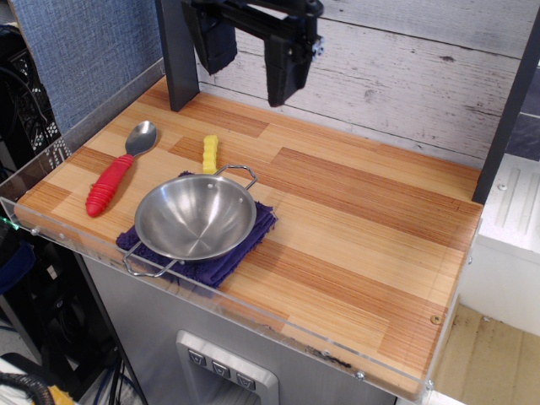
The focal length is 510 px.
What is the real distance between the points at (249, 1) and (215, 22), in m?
0.052
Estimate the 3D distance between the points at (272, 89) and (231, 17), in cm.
4.6
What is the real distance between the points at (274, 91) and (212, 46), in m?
0.056
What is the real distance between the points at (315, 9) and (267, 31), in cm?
3.6
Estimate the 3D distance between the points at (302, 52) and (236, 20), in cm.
4.7
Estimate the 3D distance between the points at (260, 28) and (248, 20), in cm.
0.9
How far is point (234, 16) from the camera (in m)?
0.289
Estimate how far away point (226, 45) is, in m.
0.327
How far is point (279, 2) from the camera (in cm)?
25.7
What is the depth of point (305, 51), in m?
0.268
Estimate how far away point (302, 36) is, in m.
0.268
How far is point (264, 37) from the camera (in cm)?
28.3
